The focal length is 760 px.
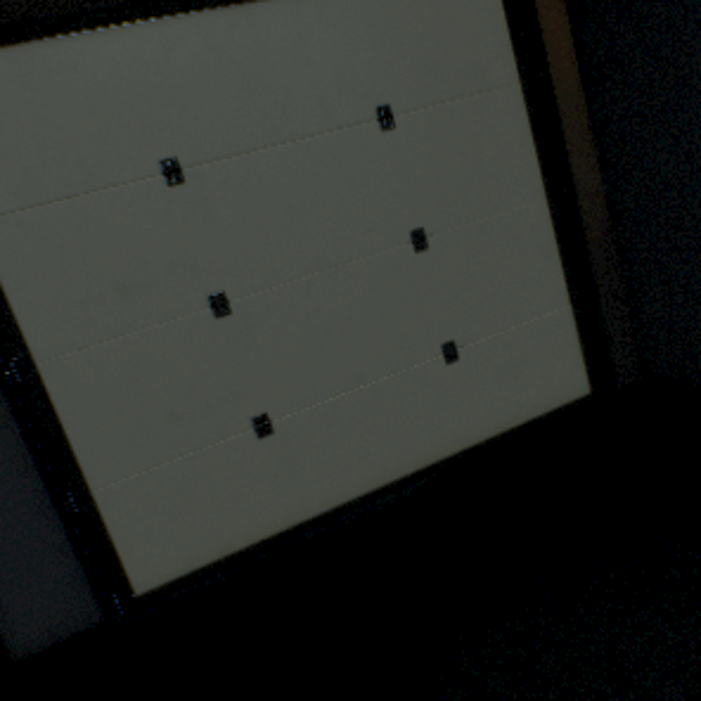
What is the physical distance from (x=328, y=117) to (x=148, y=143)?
2.32 ft

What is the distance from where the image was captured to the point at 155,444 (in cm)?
301

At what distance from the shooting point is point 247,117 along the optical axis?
3030 mm

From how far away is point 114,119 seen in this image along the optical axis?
9.45 feet

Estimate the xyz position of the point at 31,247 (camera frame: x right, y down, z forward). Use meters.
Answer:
(-1.10, -0.35, 2.82)

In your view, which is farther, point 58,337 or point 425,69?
point 425,69

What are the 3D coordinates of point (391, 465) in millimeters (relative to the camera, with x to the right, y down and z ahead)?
(197, 516, 3352)

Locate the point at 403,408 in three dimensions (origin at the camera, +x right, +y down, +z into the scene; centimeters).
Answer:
(25, 26, 335)

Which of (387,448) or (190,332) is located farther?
(387,448)

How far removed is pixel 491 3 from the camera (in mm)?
3328

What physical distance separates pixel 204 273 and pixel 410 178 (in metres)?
0.96

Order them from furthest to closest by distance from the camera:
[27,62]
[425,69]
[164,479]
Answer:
[425,69] → [164,479] → [27,62]

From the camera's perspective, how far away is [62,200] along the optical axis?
9.34ft

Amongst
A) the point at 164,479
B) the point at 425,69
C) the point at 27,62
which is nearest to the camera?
the point at 27,62

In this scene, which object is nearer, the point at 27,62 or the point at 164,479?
the point at 27,62

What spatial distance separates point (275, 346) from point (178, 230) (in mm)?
578

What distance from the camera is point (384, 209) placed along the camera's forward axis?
10.6 ft

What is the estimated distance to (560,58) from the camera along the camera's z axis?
3.49 metres

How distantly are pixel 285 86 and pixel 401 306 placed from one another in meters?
0.99

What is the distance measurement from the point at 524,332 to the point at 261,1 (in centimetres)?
177

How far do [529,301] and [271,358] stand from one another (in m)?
1.25

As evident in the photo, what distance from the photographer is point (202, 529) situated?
3.10 metres

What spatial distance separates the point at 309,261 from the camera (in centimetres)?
316
